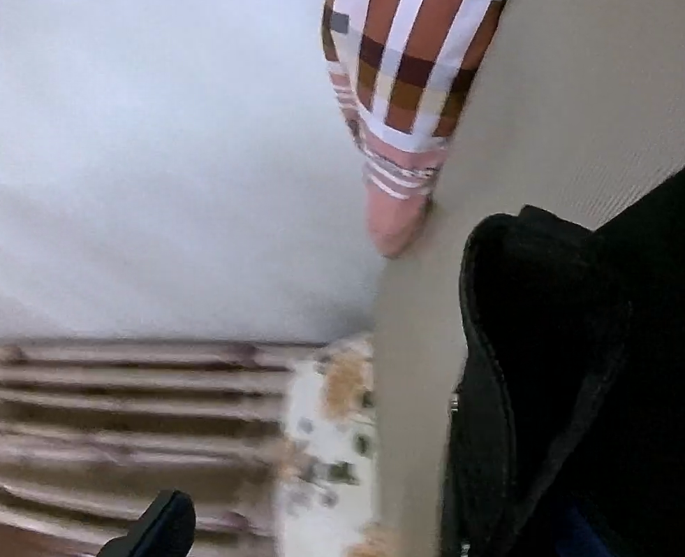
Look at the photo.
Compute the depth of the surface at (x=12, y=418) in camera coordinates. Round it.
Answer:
It's about 115 centimeters away.
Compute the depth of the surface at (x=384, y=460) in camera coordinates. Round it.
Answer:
It's about 74 centimeters away.
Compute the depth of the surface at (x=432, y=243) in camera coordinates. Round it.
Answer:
It's about 53 centimeters away.
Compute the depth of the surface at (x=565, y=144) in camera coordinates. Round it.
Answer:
It's about 23 centimeters away.
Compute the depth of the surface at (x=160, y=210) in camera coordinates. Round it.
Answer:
It's about 83 centimeters away.
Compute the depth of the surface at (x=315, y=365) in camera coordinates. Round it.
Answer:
It's about 110 centimeters away.
